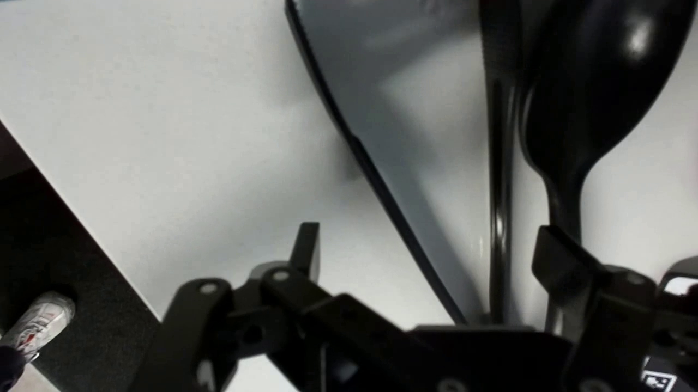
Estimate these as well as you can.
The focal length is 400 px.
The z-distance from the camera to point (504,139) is 17.7 centimetres.
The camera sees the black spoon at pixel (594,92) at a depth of 15.0 centimetres.
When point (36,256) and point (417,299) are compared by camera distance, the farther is point (36,256).
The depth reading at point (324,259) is 19.5 centimetres.
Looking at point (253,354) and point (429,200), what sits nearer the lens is point (253,354).
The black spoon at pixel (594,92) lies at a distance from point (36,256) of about 133.7 centimetres.
